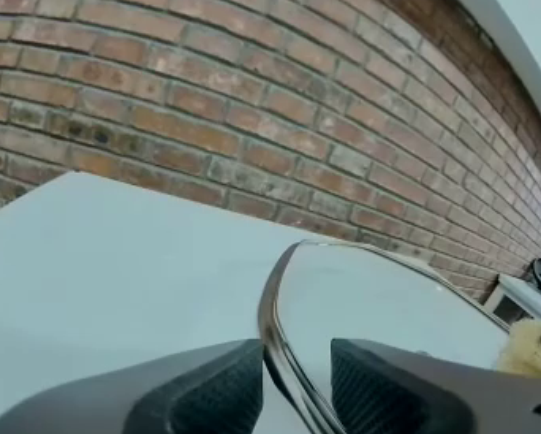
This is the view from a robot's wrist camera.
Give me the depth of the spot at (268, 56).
16.8 in

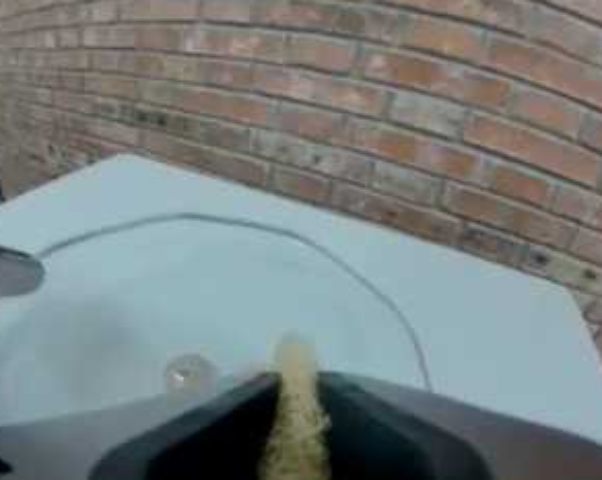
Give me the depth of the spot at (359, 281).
13.7 in

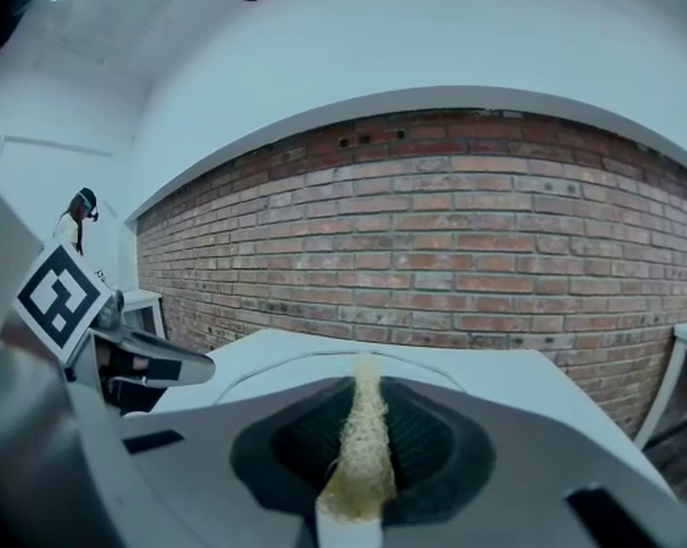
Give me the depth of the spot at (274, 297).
30.1 in

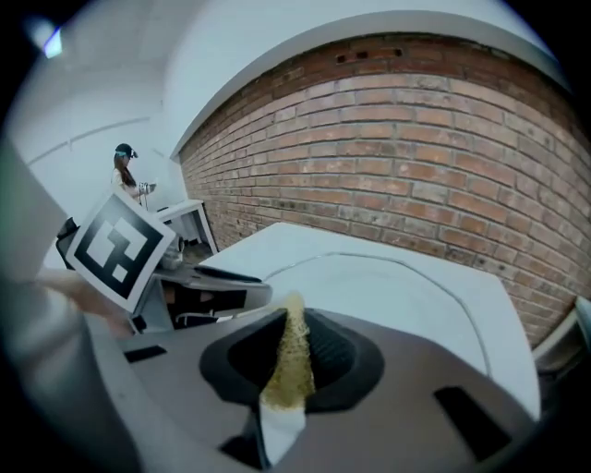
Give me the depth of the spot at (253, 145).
25.2 in

